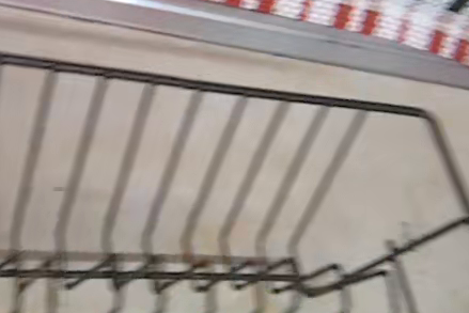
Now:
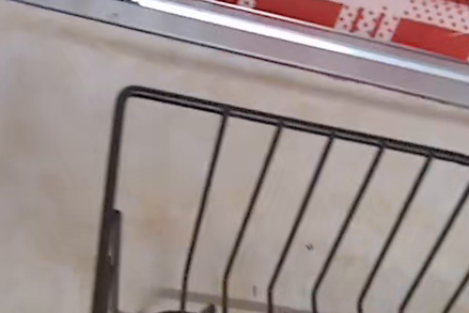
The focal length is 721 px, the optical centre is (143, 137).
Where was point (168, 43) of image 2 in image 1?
out of view
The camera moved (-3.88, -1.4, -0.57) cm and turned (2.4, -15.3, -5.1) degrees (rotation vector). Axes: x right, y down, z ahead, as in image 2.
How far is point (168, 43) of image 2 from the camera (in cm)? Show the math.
Match in image 1: out of view, so can't triangulate
Depth ≈ 50.0 cm
